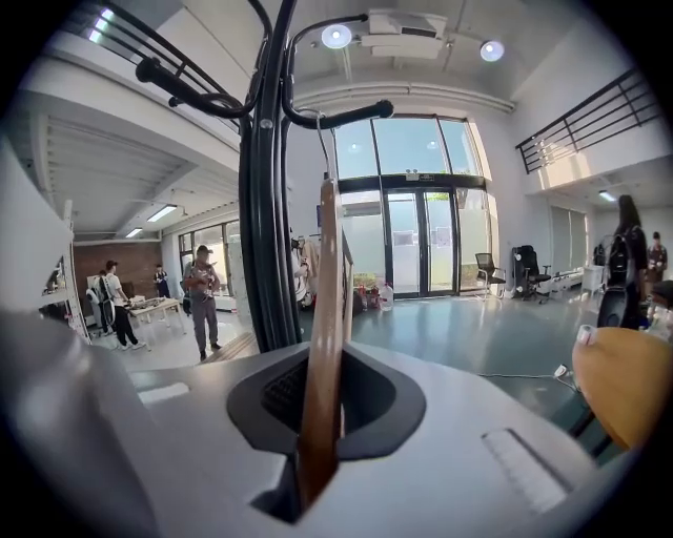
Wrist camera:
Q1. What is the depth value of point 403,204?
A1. 309.6 centimeters.

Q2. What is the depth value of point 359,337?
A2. 212.2 centimeters.

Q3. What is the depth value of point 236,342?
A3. 222.0 centimeters.

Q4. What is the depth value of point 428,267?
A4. 313.3 centimeters.

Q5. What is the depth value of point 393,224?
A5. 316.9 centimeters.

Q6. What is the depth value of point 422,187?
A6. 296.4 centimeters.

